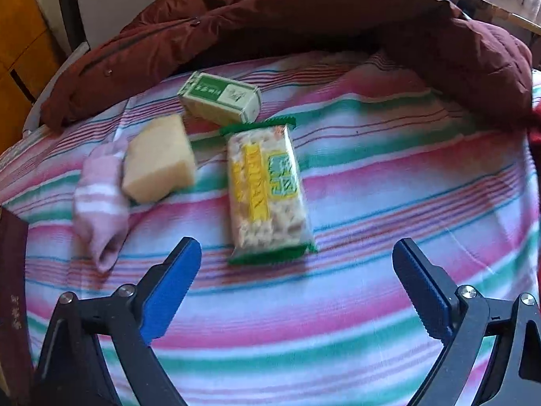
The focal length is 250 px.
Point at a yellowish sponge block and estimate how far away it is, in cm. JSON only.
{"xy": [159, 165], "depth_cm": 14.6}
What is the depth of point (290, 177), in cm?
16.0
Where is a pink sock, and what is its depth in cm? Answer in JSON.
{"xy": [101, 205], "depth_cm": 13.8}
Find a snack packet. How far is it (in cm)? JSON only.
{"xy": [268, 193], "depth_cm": 15.5}
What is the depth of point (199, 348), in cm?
11.7
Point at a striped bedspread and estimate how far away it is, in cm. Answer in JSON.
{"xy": [377, 209], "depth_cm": 16.4}
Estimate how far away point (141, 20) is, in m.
0.266
